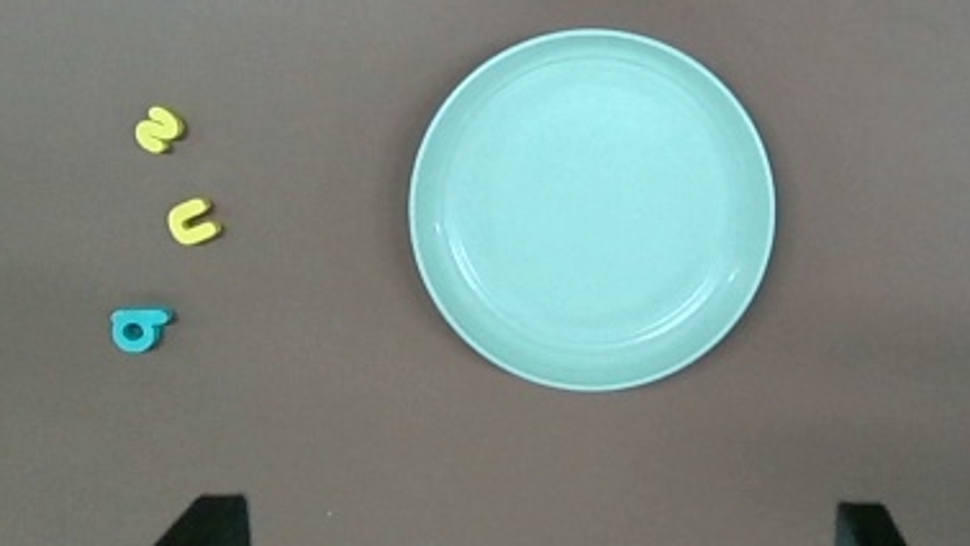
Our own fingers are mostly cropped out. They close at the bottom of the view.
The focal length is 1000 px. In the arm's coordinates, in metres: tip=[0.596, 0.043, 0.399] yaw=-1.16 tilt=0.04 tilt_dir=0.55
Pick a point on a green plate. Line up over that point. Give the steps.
Green plate: pixel (591, 183)
Going straight down, the gripper lands at: (595, 216)
Error right in the picture ≈ -0.002 m
Error up in the picture ≈ 0.018 m
Picture right, in the arm's axes = (cos(yaw), sin(yaw)) = (cos(-1.16), sin(-1.16)) = (0.399, -0.917)
Picture up, in the arm's axes = (-sin(yaw), cos(yaw)) = (0.917, 0.399)
Move = error right × picture right + error up × picture up = -0.002 × (0.399, -0.917) + 0.018 × (0.917, 0.399) = (0.016, 0.009) m
Target = tip + move = (0.596, 0.043) + (0.016, 0.009) = (0.612, 0.052) m
Length of the move = √(0.016² + 0.009²) = 0.018 m
Lined up already (within 0.02 m)? 0.018 < 0.02, so yes
